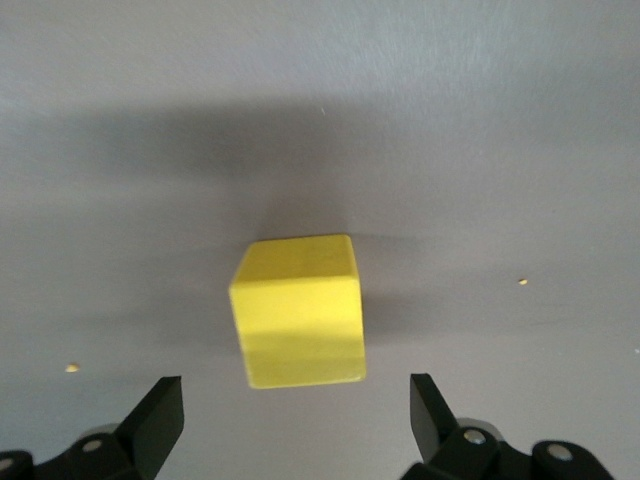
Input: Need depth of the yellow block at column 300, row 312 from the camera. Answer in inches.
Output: Roughly 6.2 inches from the viewpoint.
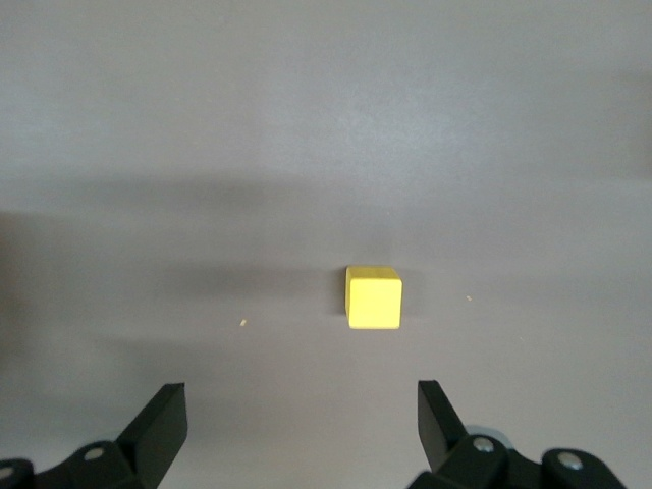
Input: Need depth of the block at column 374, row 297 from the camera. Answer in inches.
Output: Roughly 14.9 inches from the viewpoint.
